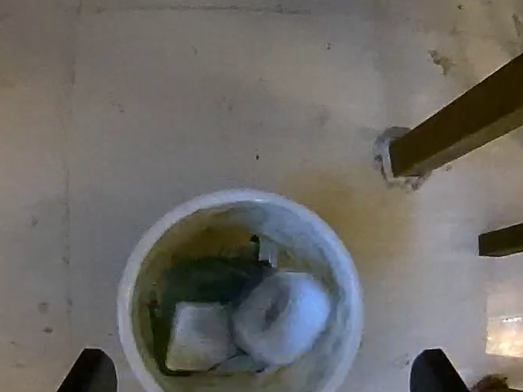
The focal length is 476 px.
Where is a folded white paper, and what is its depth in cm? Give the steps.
Pixel: (196, 335)
Endpoints: (169, 335), (233, 338)
Size in pixels = √((233 - 169)² + (338 - 335)²) = 64 px
True size ≈ 4.9 cm
Distance from the camera = focal length · true size / size in pixels = 476 · 4.9 / 64 = 36.4 cm
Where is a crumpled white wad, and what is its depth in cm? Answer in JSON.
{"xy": [283, 316], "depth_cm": 35.9}
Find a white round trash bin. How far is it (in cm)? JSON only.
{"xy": [140, 355], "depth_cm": 31.7}
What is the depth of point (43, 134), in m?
0.477
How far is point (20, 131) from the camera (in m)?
0.472
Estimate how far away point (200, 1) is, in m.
0.543
